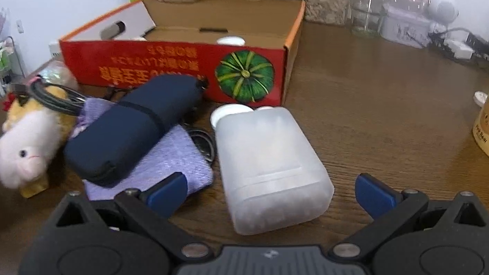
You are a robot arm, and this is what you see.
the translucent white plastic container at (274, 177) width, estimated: 2.5 inches
